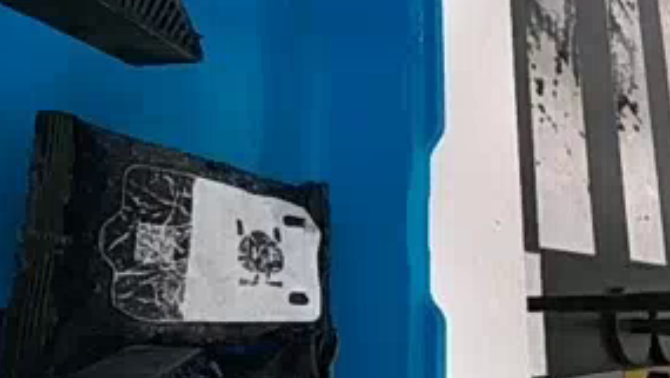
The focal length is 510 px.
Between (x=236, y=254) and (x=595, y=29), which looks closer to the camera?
(x=236, y=254)

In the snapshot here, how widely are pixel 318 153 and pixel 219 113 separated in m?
0.057

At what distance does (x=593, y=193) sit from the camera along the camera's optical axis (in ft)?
6.599

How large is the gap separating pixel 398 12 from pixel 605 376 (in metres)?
1.990

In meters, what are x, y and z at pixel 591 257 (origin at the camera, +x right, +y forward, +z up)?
(1.013, 1.918, -0.270)

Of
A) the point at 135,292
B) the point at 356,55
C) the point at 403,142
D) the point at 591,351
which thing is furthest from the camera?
the point at 591,351

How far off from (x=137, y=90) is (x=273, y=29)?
0.280ft

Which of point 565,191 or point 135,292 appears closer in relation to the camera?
point 135,292

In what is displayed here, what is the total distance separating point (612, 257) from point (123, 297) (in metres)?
2.234

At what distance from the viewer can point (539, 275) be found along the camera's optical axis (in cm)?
168.7

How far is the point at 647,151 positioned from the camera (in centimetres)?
241.7

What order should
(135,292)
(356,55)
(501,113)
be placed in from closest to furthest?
1. (135,292)
2. (356,55)
3. (501,113)

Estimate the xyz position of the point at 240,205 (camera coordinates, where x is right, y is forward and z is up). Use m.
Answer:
(-0.038, 0.212, -0.007)

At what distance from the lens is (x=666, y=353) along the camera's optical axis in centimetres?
209.8

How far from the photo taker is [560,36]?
2066 mm

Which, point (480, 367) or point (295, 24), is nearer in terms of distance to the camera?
point (295, 24)

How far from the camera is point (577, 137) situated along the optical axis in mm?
2006

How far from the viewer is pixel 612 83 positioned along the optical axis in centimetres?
230.1

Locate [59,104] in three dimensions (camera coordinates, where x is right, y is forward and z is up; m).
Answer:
(-0.113, 0.223, 0.035)

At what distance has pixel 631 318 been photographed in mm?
1952

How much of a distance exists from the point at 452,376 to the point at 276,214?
18.9 cm

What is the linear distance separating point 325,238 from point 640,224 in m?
2.451

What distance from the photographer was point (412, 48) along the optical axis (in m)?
0.260
